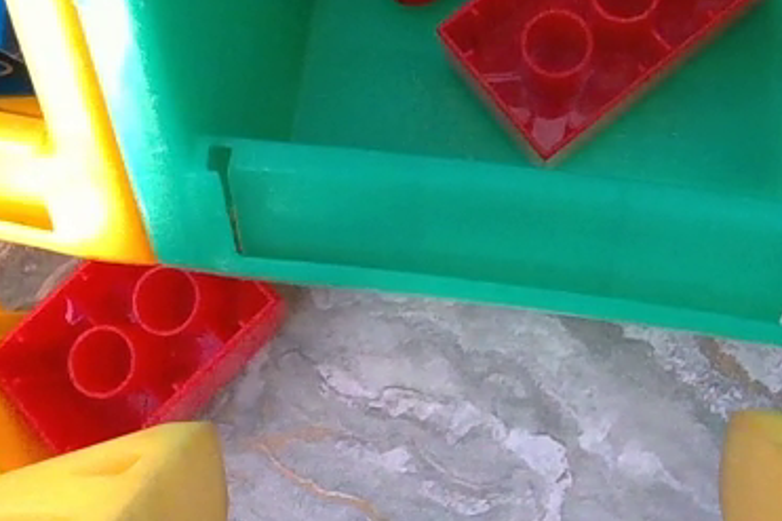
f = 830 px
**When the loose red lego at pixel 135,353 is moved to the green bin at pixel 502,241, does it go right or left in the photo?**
right

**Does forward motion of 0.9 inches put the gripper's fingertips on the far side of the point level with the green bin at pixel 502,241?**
No.

